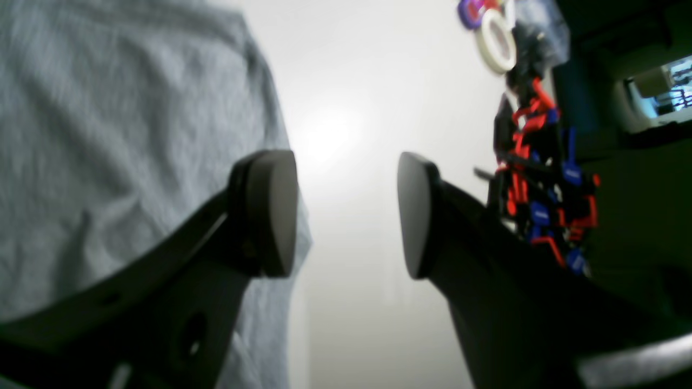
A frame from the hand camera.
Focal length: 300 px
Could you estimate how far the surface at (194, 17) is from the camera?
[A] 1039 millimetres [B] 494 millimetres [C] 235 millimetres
C
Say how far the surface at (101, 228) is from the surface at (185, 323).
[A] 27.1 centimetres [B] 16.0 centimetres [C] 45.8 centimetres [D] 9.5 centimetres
B
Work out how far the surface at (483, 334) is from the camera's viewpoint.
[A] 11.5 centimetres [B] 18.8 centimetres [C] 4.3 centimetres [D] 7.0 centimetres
D
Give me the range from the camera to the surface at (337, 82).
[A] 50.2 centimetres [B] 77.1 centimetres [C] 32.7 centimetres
C
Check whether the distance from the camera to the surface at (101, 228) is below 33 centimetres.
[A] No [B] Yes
B
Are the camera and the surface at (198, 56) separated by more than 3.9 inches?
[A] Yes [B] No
A
